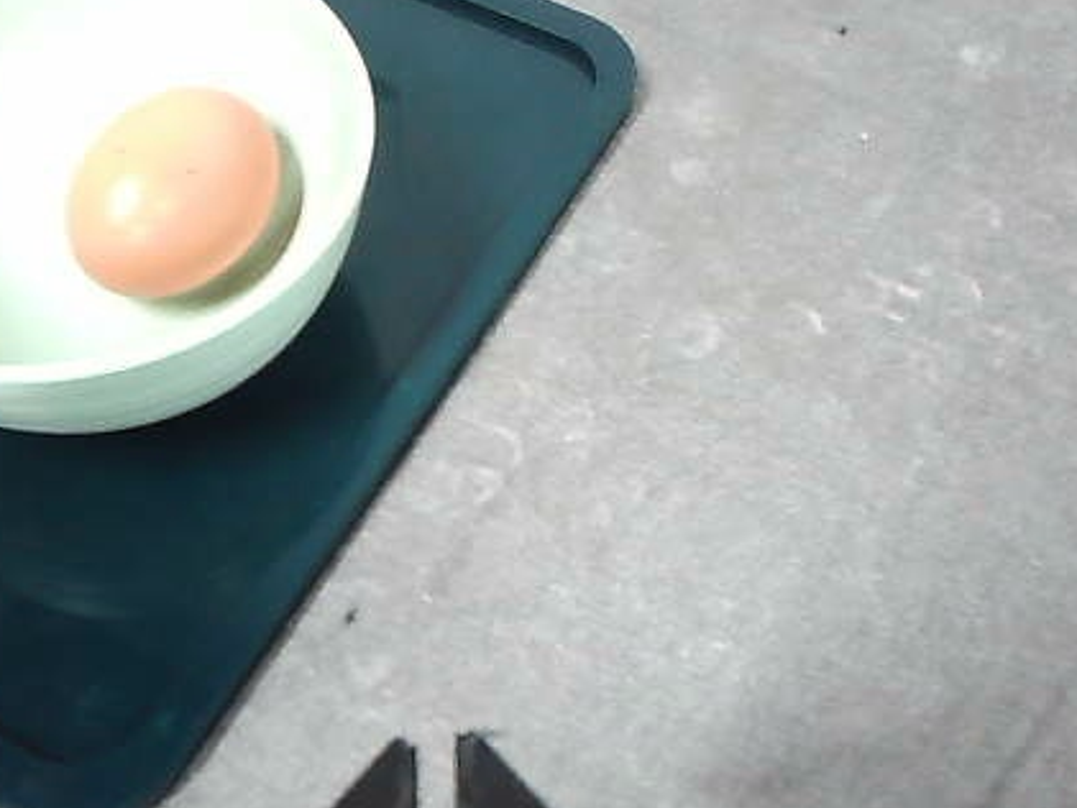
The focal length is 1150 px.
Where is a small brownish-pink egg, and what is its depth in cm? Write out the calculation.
Position in the image: (175, 193)
Opposite edges: (102, 285), (247, 104)
Span in pixels = sqrt((247 - 102)^2 + (285 - 104)^2) = 232 px
True span ≈ 5.4 cm
Depth = focal length * true span / span in pixels = 1150 * 5.4 / 232 = 26.8 cm
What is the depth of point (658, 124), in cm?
33.1
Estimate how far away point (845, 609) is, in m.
0.263
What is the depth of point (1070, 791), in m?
0.245
